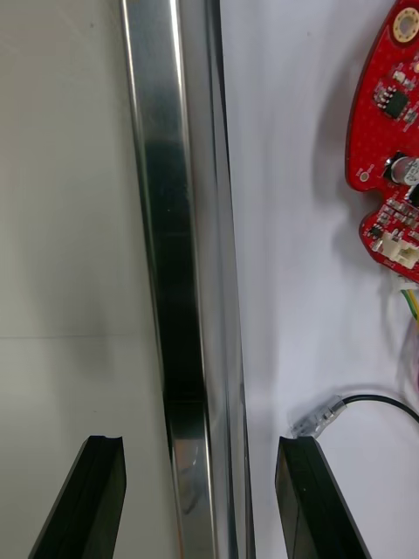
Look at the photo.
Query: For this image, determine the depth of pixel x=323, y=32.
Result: about 8.4cm
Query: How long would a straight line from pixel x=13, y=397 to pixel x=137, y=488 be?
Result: about 6.1cm
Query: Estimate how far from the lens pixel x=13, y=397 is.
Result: about 12.4cm
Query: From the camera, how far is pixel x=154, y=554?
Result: about 15.0cm
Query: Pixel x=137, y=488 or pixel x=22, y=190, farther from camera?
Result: pixel x=137, y=488
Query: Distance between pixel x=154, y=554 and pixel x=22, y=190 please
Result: about 15.9cm
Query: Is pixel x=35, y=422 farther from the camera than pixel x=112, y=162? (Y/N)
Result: Y
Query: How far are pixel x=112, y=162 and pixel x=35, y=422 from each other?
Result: about 9.9cm
